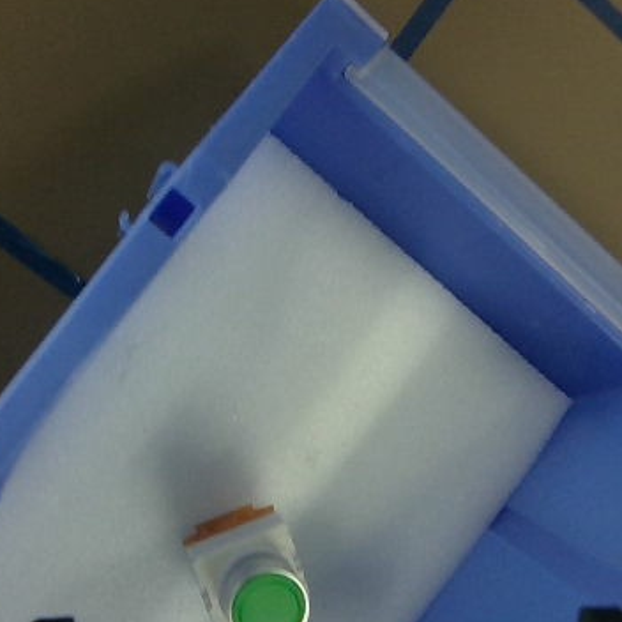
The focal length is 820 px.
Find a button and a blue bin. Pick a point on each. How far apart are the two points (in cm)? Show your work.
Button: at (267, 603), depth ≈ 30.2 cm
Blue bin: at (469, 255), depth ≈ 32.6 cm
Difference in the image plane ≈ 15.4 cm
Depth difference = 32.6 − 30.2 = 2.4 cm
Total distance = √(difference in the image plane² + depth difference²) = √(15.4² + 2.4²) = 15.6 cm
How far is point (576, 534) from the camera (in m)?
0.317
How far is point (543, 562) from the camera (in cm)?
32.3
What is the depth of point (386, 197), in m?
0.327
